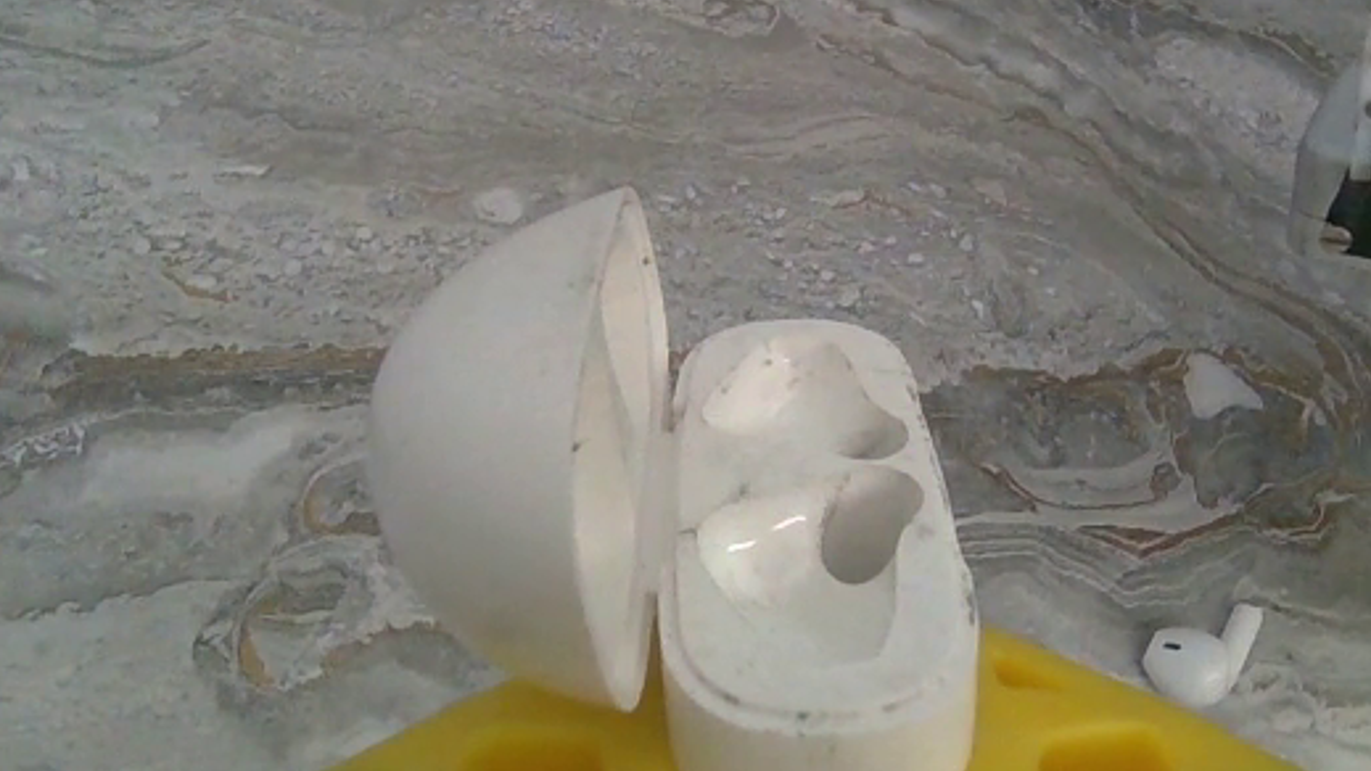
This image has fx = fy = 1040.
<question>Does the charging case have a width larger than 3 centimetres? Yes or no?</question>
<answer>yes</answer>
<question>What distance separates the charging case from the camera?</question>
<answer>7.2 centimetres</answer>
